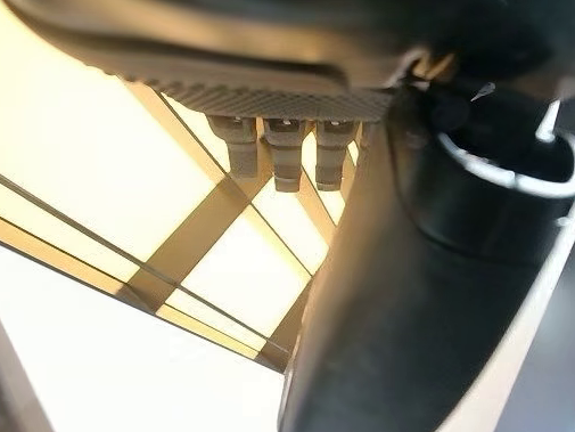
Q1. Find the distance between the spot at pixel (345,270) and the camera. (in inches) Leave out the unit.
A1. 2.9

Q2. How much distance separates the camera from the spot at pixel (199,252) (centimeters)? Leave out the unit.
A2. 81.0

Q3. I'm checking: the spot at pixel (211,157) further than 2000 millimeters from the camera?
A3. No.

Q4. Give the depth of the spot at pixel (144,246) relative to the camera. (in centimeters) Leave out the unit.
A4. 73.1

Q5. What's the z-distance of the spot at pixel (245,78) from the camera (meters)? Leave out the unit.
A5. 0.066

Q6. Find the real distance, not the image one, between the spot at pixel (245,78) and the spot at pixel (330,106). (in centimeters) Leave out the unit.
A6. 1.8

